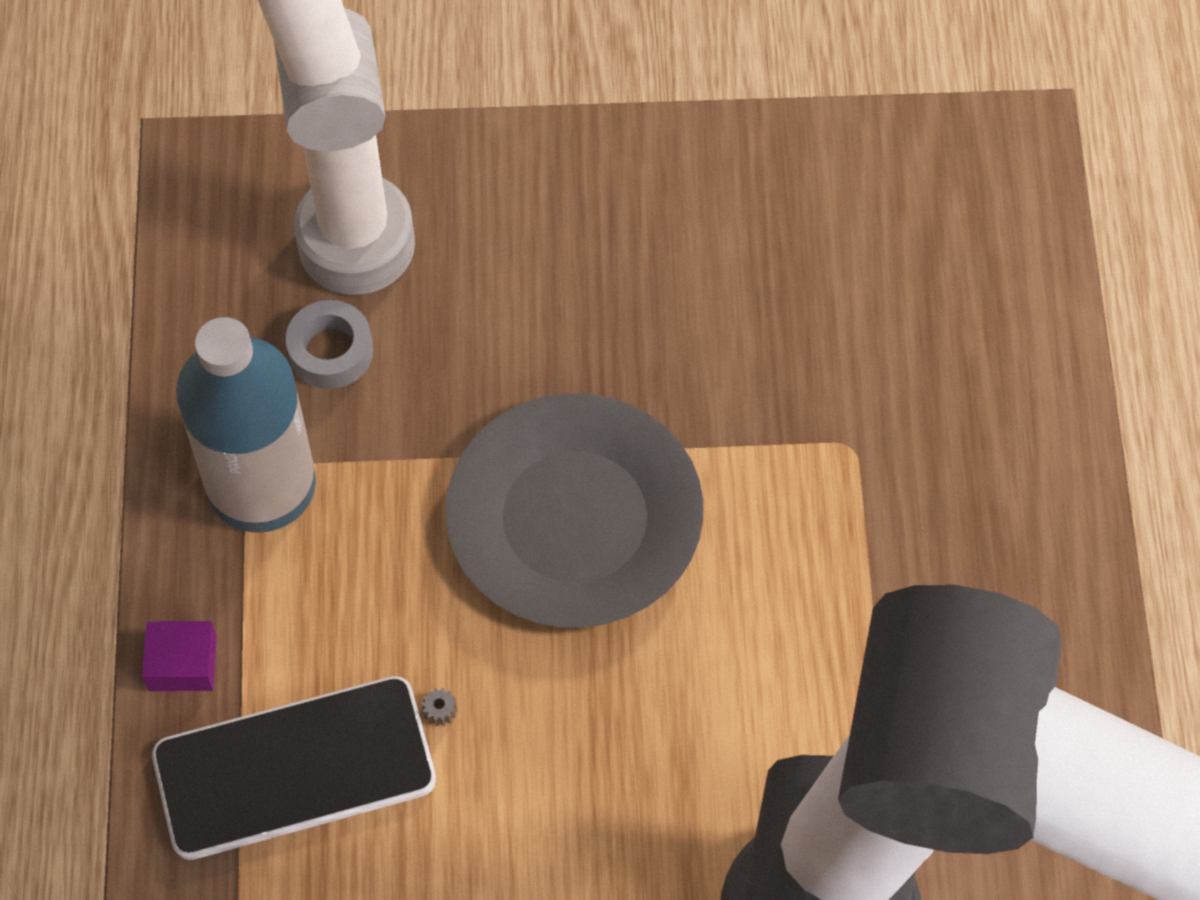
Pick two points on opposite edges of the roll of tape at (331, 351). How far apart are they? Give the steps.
Physical span ≈ 5.7 cm
Edges: (320, 301), (339, 387)
Span in the image = √((339 - 320)² + (387 - 301)²) = 88 px
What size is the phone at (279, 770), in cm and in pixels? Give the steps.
Physical span ≈ 15.4 cm
Edges: (163, 803), (423, 731)
Span in the image = √((423 - 163)² + (803 - 731)²) = 270 px
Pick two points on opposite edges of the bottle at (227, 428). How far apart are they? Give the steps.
Physical span ≈ 6.5 cm
Edges: (189, 438), (300, 410)
Span in the image = √((300 - 189)² + (438 - 410)²) = 114 px
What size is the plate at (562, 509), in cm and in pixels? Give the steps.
Physical span ≈ 15.5 cm
Edges: (446, 503), (703, 517)
Span in the image = √((703 - 446)² + (517 - 503)²) = 257 px
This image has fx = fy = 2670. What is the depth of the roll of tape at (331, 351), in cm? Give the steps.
Depth = focal length × physical span / span in the image = 2670 × 5.7 / 88 = 172.9 cm
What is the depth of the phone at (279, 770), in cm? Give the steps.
Depth = focal length × physical span / span in the image = 2670 × 15.4 / 270 = 152.3 cm
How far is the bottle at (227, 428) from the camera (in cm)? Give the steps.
Depth = focal length × physical span / span in the image = 2670 × 6.5 / 114 = 152.2 cm
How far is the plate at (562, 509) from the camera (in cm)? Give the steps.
Depth = focal length × physical span / span in the image = 2670 × 15.5 / 257 = 161.0 cm
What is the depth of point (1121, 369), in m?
2.468
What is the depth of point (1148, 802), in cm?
116.4
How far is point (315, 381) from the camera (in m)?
1.655
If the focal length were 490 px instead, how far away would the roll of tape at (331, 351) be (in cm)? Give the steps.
Depth = focal length × physical span / span in the image = 490 × 5.7 / 88 = 31.7 cm
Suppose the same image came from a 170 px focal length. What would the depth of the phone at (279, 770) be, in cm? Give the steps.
Depth = focal length × physical span / span in the image = 170 × 15.4 / 270 = 9.7 cm
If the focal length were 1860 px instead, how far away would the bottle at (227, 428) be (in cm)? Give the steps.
Depth = focal length × physical span / span in the image = 1860 × 6.5 / 114 = 106.1 cm
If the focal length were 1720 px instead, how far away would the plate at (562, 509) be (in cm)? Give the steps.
Depth = focal length × physical span / span in the image = 1720 × 15.5 / 257 = 103.7 cm
